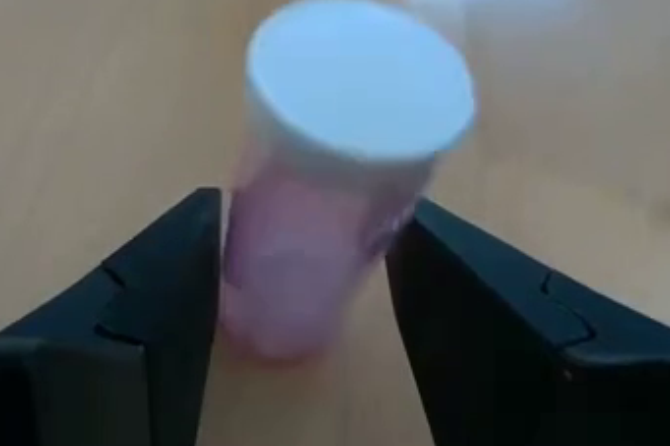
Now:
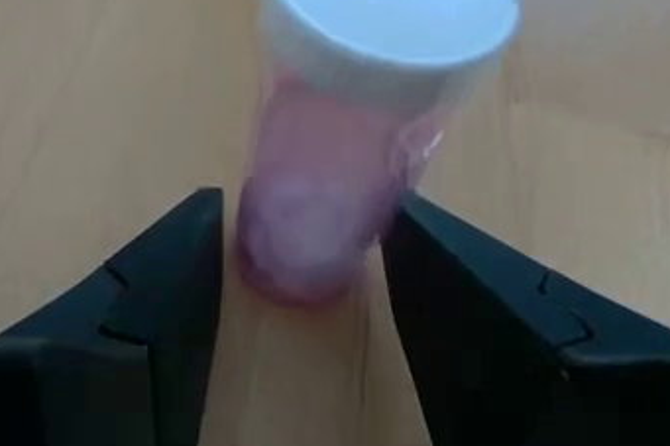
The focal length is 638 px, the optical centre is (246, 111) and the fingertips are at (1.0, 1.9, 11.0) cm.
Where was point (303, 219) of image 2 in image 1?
[284, 280]
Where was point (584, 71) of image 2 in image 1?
[555, 130]
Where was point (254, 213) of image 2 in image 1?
[238, 270]
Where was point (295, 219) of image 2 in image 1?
[277, 280]
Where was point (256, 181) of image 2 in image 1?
[240, 241]
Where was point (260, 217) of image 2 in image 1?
[244, 276]
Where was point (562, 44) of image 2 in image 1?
[534, 103]
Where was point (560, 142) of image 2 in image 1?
[533, 198]
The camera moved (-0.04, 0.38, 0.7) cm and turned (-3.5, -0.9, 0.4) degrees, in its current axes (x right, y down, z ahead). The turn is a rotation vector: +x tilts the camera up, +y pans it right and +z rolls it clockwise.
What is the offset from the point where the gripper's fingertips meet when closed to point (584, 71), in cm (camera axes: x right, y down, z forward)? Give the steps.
Match in image 1: (555, 130)
Lens distortion: small
Without the rotation = (555, 130) rotated by (3.5, 0.9, -0.4) degrees = (568, 89)
Shift in y = 89 - 71 = 18 px
Pixels from centre = 89 - 111 = -22 px
Depth = (focal length * move down - pixels from centre * move ahead) / shift = (638 * 0.38 - (-22) * 0.7) / 18 = (242.44 - (-15.4)) / 18 = 257.84 / 18 = 14.3 cm
Right of the camera = (x - centre x) * depth / focal length = (584 - 246) * 14.3 / 638 = 7.6 cm
Down from the camera = (y - centre y) * depth / focal length = (71 - 111) * 14.3 / 638 = -0.9 cm
Offset = (right, down, depth) - fingertips = (7.6, -0.9, 14.3) - (1.0, 1.9, 11.0) = (6.6, -2.8, 3.3) cm
Would the fingertips close on that exact spot? no
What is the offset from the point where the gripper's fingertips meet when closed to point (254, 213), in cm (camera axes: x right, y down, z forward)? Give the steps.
Match in image 1: (238, 270)
Lens distortion: small
Without the rotation = (238, 270) rotated by (3.5, 0.9, -0.4) degrees = (249, 229)
Shift in y = 229 - 213 = 16 px
Pixels from centre = 229 - 111 = 118 px
Depth = (focal length * move down - pixels from centre * move ahead) / shift = (638 * 0.38 - 118 * 0.7) / 16 = (242.44 - 82.6) / 16 = 159.84 / 16 = 10.0 cm
Right of the camera = (x - centre x) * depth / focal length = (254 - 246) * 10.0 / 638 = 0.1 cm
Down from the camera = (y - centre y) * depth / focal length = (213 - 111) * 10.0 / 638 = 1.6 cm
Offset = (right, down, depth) - fingertips = (0.1, 1.6, 10.0) - (1.0, 1.9, 11.0) = (-0.9, -0.3, -1.0) cm
Would the fingertips close on that exact spot? yes
